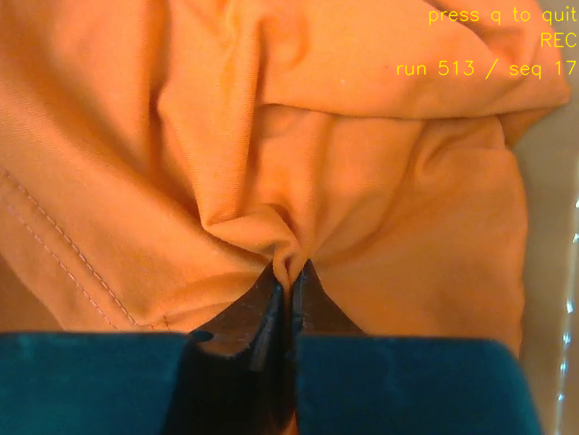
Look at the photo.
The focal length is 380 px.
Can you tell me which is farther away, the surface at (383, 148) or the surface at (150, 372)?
surface at (383, 148)

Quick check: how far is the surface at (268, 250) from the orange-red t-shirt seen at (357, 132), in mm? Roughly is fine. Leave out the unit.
54

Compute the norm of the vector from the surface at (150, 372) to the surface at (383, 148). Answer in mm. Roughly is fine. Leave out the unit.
123

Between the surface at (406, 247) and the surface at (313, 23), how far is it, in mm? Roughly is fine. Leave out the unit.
88

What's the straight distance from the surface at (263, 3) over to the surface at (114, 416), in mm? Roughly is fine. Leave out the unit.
130

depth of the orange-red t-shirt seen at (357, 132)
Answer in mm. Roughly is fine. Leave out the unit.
140

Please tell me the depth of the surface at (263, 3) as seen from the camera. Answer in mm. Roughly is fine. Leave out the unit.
127

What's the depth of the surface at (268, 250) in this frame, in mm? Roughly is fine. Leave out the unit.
136

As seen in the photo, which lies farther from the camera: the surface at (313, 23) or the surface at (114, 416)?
surface at (313, 23)

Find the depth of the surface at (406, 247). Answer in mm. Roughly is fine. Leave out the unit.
147

